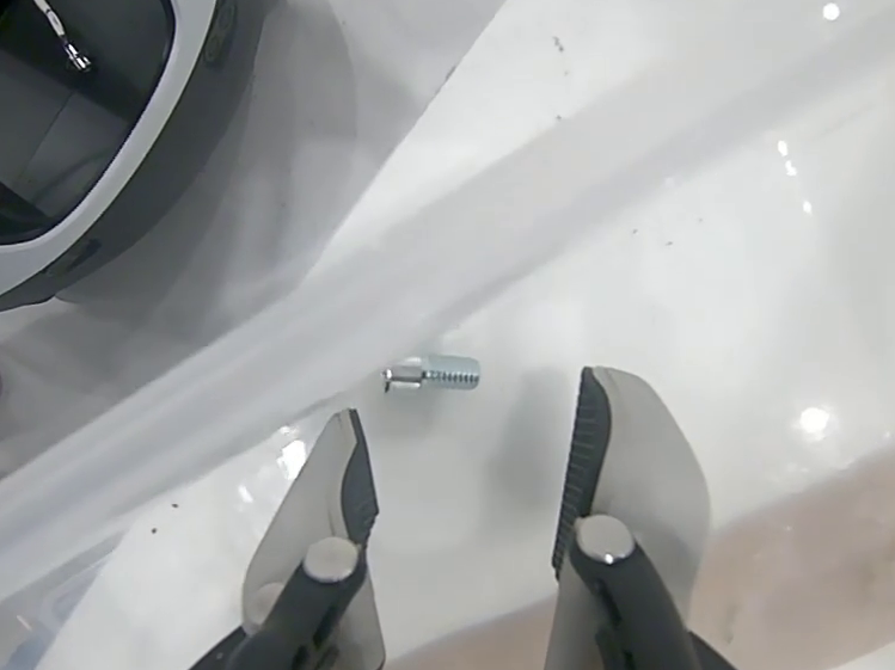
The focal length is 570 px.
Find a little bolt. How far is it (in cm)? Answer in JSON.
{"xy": [434, 375], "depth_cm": 13.3}
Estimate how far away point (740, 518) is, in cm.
15.1
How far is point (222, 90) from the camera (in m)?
0.546
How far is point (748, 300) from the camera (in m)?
0.136
